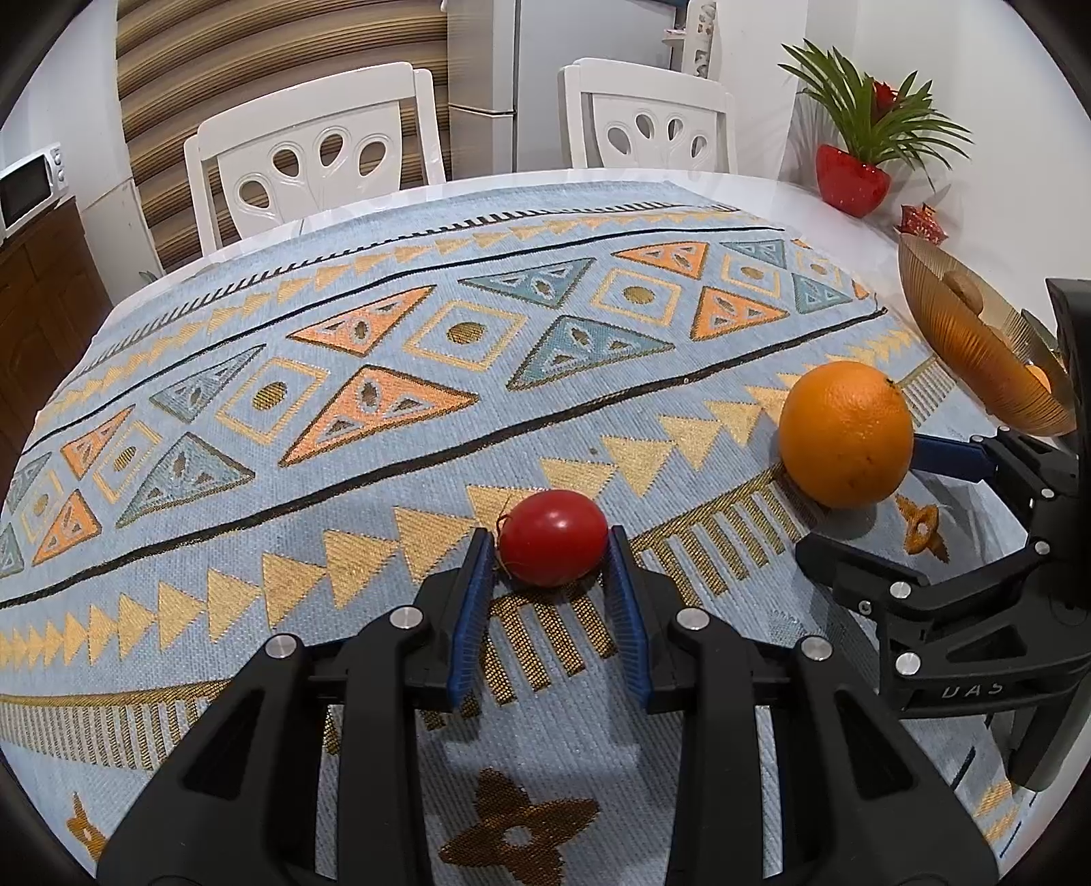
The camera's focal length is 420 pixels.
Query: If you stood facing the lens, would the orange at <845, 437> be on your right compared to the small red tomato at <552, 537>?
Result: no
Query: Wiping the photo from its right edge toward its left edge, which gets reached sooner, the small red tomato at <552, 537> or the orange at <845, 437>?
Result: the orange
